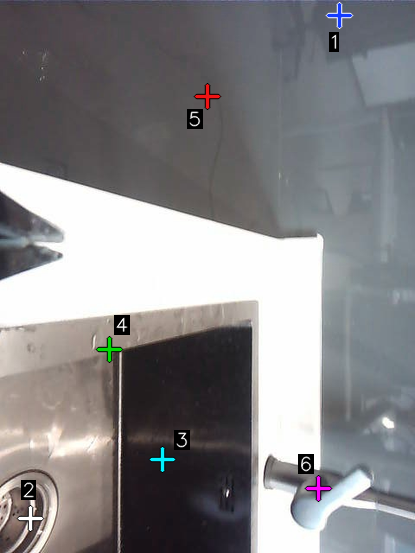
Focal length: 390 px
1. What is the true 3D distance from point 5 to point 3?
approx. 0.585 meters
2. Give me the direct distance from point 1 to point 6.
approx. 0.658 meters
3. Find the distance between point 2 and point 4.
approx. 0.328 meters
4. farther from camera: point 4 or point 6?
point 6
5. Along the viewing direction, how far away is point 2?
approx. 0.444 meters
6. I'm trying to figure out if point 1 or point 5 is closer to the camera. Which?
point 1
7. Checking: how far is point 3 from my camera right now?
approx. 0.544 meters
